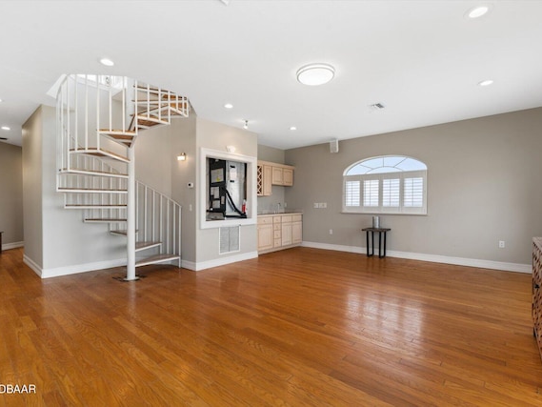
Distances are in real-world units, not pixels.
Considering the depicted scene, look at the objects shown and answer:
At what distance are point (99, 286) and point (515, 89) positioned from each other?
646cm

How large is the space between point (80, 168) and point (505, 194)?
7470 millimetres

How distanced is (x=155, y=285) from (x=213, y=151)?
255cm

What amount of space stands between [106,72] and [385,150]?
5.46m

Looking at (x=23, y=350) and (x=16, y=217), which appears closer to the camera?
(x=23, y=350)

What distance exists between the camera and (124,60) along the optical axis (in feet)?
9.34

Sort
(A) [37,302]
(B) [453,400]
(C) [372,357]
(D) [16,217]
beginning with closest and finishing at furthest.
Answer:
(B) [453,400]
(C) [372,357]
(A) [37,302]
(D) [16,217]

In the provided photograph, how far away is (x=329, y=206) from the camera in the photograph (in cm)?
702

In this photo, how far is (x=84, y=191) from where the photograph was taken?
12.9ft

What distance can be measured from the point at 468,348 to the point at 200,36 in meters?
3.57

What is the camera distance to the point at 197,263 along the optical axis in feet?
15.6

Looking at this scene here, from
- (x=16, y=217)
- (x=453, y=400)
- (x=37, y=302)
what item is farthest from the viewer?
(x=16, y=217)

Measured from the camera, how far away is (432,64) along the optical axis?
301 centimetres

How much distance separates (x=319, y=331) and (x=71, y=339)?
221 centimetres

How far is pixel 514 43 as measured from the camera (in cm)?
261

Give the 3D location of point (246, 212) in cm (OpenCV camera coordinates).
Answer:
(-56, 19, 591)

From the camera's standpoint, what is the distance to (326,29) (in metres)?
2.36

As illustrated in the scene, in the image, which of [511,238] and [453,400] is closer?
[453,400]

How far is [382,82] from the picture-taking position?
3.47 metres

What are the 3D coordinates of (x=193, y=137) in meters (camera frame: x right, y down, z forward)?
(-1.41, -1.20, 4.83)

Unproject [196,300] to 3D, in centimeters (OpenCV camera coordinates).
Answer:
(-92, 120, 326)

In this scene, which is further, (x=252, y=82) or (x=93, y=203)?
(x=93, y=203)

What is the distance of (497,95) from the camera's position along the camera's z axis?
3.97 m
